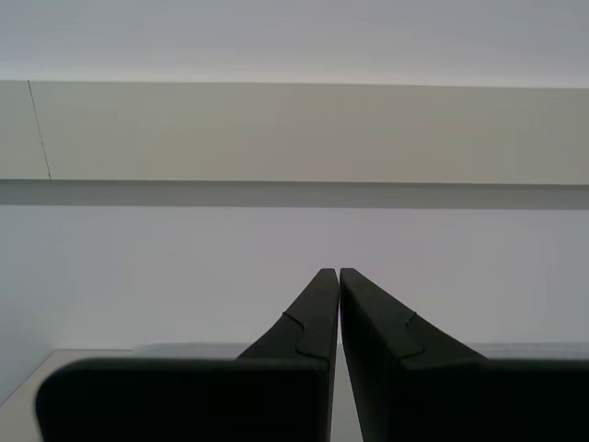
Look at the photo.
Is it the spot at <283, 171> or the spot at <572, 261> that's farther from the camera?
The spot at <572, 261>.
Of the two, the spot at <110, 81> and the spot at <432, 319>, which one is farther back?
The spot at <432, 319>.
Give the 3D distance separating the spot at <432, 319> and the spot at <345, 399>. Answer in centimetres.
18.0 cm.
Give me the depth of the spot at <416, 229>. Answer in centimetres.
50.7 cm.
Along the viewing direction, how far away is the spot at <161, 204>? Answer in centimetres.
49.6 cm.
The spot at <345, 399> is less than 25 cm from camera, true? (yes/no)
No.
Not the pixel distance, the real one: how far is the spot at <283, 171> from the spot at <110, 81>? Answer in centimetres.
21.7 cm.
